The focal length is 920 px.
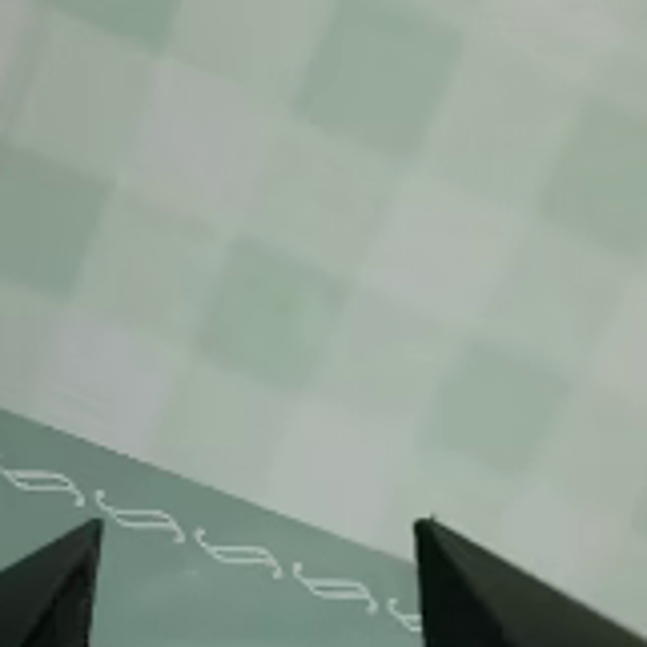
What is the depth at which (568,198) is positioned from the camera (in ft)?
0.967

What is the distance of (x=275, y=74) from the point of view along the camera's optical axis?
0.905ft

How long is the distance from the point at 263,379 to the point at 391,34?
4.42 inches

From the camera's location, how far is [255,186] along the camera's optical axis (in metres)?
0.283

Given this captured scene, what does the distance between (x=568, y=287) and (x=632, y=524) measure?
90 mm

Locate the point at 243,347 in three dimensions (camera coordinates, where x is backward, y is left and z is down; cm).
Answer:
(-29.6, 2.6, 0.8)

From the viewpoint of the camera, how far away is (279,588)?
0.320 m

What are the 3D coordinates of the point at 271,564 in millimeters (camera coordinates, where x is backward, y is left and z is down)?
(-317, 18, 84)

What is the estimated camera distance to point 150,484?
1.000 feet

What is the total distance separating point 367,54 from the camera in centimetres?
27.7

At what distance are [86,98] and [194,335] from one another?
0.260 ft

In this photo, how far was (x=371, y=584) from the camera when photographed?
0.323m

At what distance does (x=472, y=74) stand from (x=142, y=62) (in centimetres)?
9.7

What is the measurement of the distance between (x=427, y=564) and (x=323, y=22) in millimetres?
163

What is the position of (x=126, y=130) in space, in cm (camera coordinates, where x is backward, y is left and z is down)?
(-27.5, 5.9, -5.8)

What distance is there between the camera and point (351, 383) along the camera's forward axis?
0.993 feet

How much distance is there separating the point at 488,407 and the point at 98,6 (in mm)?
175

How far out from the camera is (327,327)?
0.297 metres
